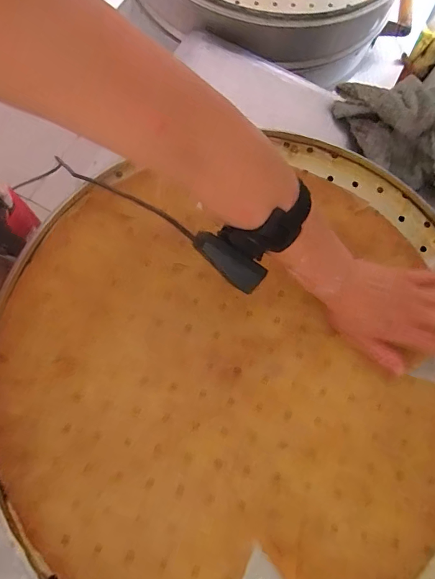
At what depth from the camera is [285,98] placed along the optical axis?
0.631 m

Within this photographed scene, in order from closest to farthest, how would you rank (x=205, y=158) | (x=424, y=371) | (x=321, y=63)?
(x=205, y=158) < (x=424, y=371) < (x=321, y=63)

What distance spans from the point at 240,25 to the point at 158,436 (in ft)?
1.999

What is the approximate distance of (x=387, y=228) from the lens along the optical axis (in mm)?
480

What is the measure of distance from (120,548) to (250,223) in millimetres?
323

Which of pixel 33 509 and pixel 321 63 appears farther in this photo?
pixel 321 63

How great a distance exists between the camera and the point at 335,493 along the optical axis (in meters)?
0.432

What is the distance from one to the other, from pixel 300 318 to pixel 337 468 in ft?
0.502

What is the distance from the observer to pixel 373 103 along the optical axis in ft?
1.828

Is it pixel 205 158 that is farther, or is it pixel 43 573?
pixel 43 573

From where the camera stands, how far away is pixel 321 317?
0.445 meters

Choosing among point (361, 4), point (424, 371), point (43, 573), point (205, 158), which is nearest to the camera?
point (205, 158)

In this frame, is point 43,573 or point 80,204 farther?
point 80,204

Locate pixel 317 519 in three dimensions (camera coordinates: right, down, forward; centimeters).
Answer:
(9.7, 22.0, 42.5)

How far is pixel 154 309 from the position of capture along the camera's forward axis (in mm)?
447

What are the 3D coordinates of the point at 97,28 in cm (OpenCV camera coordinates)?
(-6.5, -14.3, 21.2)

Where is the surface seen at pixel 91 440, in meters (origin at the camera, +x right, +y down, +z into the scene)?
(-0.124, 0.147, 0.433)

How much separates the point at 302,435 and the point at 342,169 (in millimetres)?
305

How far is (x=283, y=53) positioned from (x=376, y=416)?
1.955ft

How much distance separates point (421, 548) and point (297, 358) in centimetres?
21.1

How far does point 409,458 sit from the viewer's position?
44.1 centimetres

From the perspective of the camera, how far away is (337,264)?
39.1cm

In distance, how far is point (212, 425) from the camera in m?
0.437
